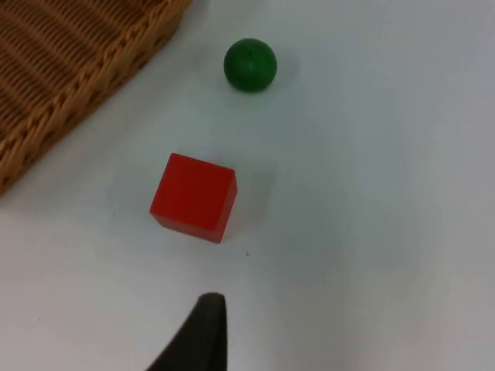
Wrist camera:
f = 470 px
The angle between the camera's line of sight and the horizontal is 71°.
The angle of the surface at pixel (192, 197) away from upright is 89°.
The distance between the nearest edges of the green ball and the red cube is 83 mm.
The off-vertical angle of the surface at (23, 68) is 89°.
